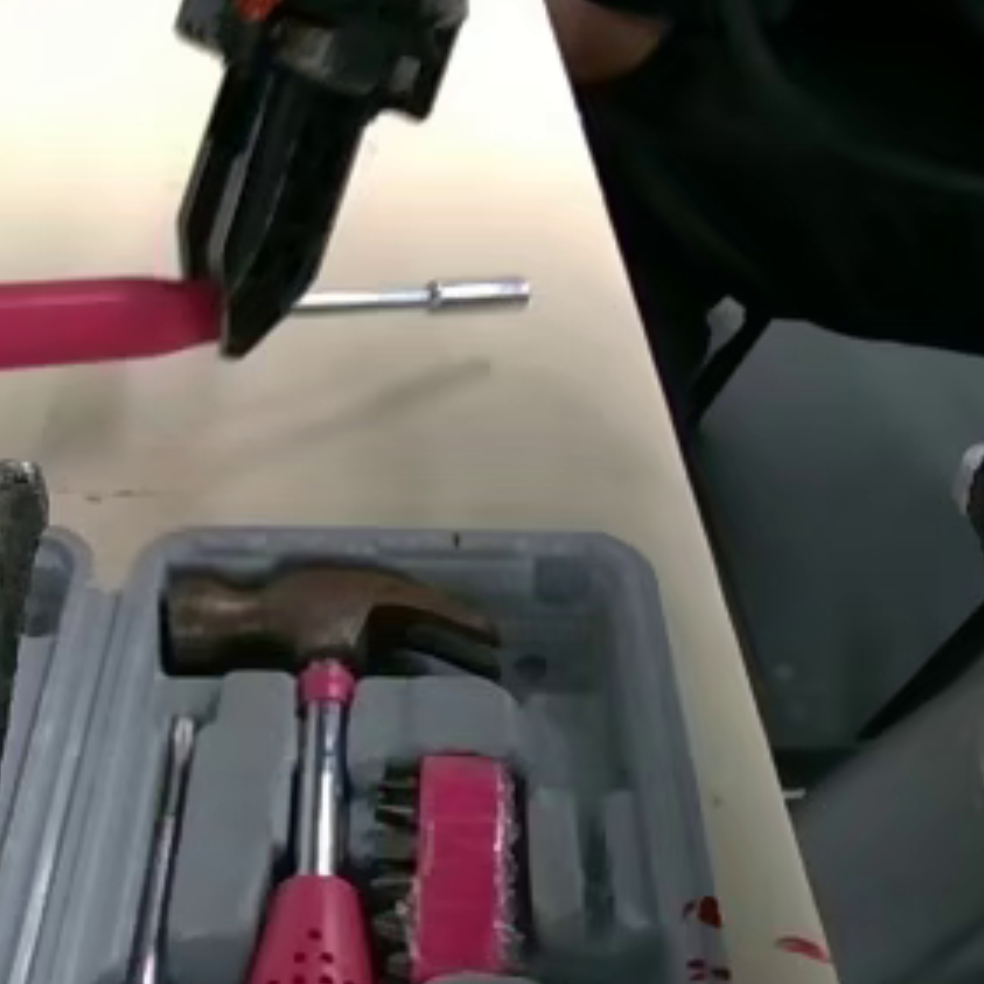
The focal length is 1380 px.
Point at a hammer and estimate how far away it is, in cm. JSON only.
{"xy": [334, 611], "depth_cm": 29.7}
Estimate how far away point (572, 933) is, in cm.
24.7
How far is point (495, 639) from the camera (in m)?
0.293
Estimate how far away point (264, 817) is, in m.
0.262
